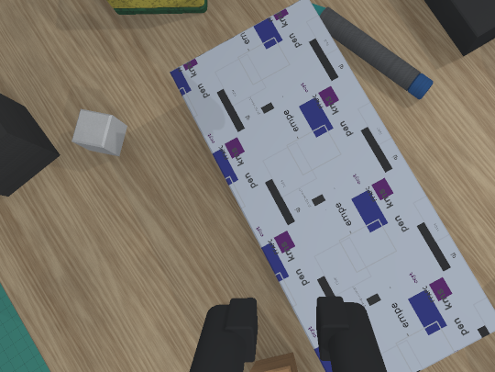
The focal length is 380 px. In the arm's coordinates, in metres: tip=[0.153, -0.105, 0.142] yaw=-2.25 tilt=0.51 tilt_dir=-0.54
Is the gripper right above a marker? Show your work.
Marker: pixel (374, 52)
Going straight down, the gripper lands at: (297, 294)
Error right in the picture ≈ 0.052 m
Error up in the picture ≈ 0.151 m
Picture right, in the arm's axes = (cos(yaw), sin(yaw)) = (cos(-2.25), sin(-2.25)) = (-0.628, -0.778)
Picture up, in the arm's axes = (-sin(yaw), cos(yaw)) = (0.778, -0.628)
Move = error right · picture right + error up · picture up = 0.052 · (-0.628, -0.778) + 0.151 · (0.778, -0.628) = (0.085, -0.135) m
New position = tip + move = (0.153, -0.105) + (0.085, -0.135) = (0.238, -0.240) m
Distance to move = √(0.085² + (-0.135)²) = 0.160 m
Lined up (within 0.02 m)? 0.160 ≥ 0.02, so no
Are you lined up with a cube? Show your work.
Cube: pixel (99, 132)
Going straight down, the gripper lands at: (297, 294)
Error right in the picture ≈ -0.128 m
Error up in the picture ≈ 0.103 m
Picture right, in the arm's axes = (cos(yaw), sin(yaw)) = (cos(-2.25), sin(-2.25)) = (-0.628, -0.778)
Picture up, in the arm's axes = (-sin(yaw), cos(yaw)) = (0.778, -0.628)
Move = error right · picture right + error up · picture up = -0.128 · (-0.628, -0.778) + 0.103 · (0.778, -0.628) = (0.161, 0.035) m
New position = tip + move = (0.153, -0.105) + (0.161, 0.035) = (0.314, -0.070) m
Distance to move = √(0.161² + 0.035²) = 0.165 m
Lined up (within 0.02 m)? 0.165 ≥ 0.02, so no
